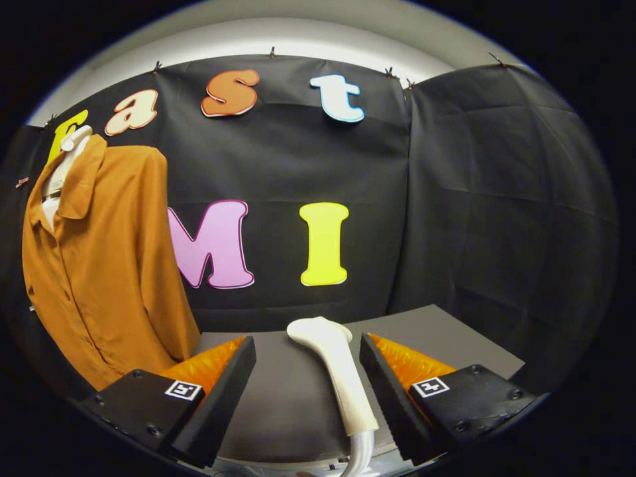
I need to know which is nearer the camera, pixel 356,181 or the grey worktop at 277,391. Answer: the grey worktop at 277,391
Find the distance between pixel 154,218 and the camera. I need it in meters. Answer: 0.214 meters
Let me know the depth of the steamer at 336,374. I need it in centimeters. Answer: 20.5 centimeters
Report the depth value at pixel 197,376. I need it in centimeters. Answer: 7.3 centimeters
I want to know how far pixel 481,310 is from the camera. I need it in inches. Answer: 23.0 inches
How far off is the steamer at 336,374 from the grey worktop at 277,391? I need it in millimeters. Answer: 88 millimeters
